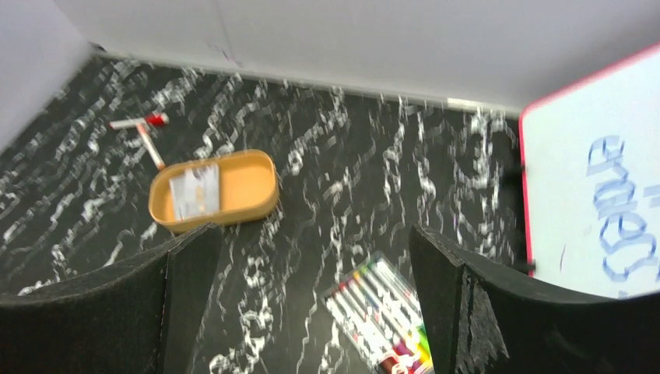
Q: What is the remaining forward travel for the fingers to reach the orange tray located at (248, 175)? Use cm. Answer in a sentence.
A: For the fingertips to be even with the orange tray located at (248, 175), the arm must advance 29.1 cm.
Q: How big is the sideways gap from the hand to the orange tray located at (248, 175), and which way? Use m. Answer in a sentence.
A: The lateral move that lines the hand up with the orange tray located at (248, 175) is 0.122 m to the left.
